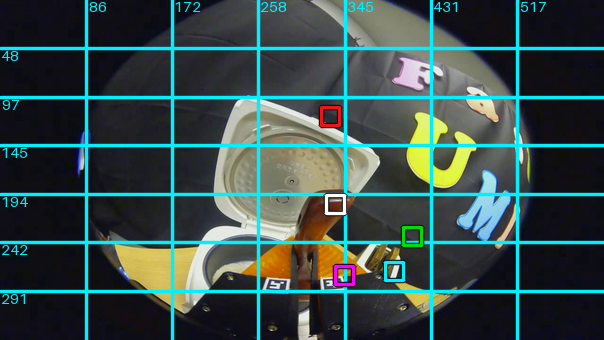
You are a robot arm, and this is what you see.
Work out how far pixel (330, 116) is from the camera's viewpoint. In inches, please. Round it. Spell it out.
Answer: thirty inches
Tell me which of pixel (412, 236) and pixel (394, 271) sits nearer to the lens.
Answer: pixel (394, 271)
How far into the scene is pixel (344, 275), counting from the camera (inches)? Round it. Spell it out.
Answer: three inches
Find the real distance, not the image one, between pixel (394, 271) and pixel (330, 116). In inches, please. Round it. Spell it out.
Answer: thirty-two inches
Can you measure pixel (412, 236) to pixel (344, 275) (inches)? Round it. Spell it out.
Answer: twenty-six inches
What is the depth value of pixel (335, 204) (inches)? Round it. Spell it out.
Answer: three inches
